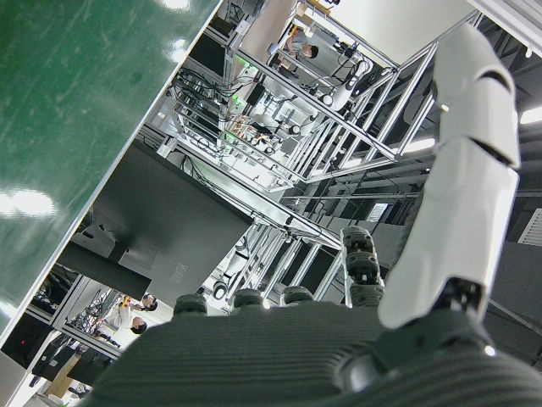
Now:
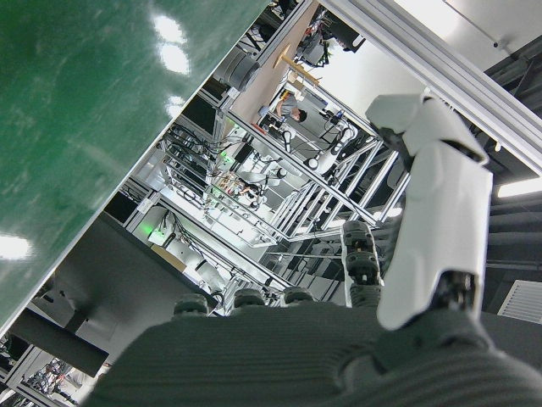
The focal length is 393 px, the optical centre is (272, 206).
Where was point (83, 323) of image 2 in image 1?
[124, 253]
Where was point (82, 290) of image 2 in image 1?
[121, 221]
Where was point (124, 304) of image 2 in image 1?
[162, 232]
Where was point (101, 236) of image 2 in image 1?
[136, 165]
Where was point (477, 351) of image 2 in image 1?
on the gripper
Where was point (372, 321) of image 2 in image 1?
on the gripper
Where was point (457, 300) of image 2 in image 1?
on the gripper
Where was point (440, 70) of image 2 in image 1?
out of view
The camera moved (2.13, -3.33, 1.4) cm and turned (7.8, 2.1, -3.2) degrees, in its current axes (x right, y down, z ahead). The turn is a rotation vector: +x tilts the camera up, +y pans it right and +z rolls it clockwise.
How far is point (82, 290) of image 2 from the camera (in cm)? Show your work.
Match in image 1: (121, 221)
Lens distortion: small
With the camera's turn undone = (121, 221) rotated by (-7.8, -2.1, 3.2) degrees = (100, 267)
Disparity in y = 267 - 290 = -23 px
Pixels from centre = 267 - 206 = 61 px
Depth = (focal length * move down - pixels from centre * move ahead) / disparity = (393 * (-3.33) - 61 * 1.4) / (-23) = (-1308.69 - 85.4) / (-23) = -1394.09 / (-23) = 60.6 cm
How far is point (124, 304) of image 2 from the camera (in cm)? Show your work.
Match in image 1: (162, 232)
Lens distortion: small
With the camera's turn undone = (162, 232) rotated by (-7.8, -2.1, 3.2) degrees = (141, 280)
Disparity in y = 280 - 304 = -24 px
Pixels from centre = 280 - 206 = 74 px
Depth = (focal length * move down - pixels from centre * move ahead) / disparity = (393 * (-3.33) - 74 * 1.4) / (-24) = (-1308.69 - 103.6) / (-24) = -1412.29 / (-24) = 58.8 cm
